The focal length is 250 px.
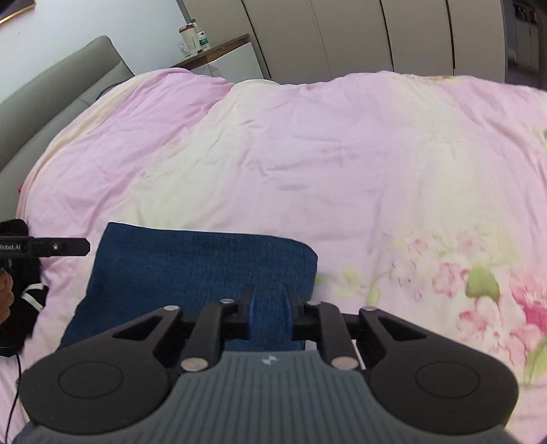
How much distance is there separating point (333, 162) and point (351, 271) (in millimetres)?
162

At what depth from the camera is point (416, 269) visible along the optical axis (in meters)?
0.203

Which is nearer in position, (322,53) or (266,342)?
(266,342)

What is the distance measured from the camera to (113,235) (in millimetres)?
281

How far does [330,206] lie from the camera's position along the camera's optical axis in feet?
0.937

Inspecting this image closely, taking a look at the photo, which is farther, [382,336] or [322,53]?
[322,53]

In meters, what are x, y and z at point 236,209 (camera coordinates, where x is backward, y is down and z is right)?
(-0.333, -0.025, -0.045)

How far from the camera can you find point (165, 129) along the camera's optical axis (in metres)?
0.563

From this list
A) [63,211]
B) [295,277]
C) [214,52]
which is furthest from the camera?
[214,52]

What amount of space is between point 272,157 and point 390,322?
0.338 meters

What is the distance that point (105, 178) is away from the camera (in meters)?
0.473

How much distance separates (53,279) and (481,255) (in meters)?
0.661

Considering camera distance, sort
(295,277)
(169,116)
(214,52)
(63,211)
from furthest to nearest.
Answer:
(214,52) > (169,116) > (63,211) > (295,277)

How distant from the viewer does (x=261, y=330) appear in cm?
16.6

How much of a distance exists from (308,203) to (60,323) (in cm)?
43.5

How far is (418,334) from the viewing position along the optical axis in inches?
2.62

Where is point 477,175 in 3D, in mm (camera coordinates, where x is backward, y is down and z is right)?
(-236, -65, 253)

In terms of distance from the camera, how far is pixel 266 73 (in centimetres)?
149.7

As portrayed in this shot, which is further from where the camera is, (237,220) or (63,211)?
(63,211)

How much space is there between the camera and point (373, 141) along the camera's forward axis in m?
0.332

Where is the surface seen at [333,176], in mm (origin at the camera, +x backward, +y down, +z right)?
(-313, -65, 79)

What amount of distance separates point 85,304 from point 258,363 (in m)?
0.285

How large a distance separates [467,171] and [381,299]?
0.672ft
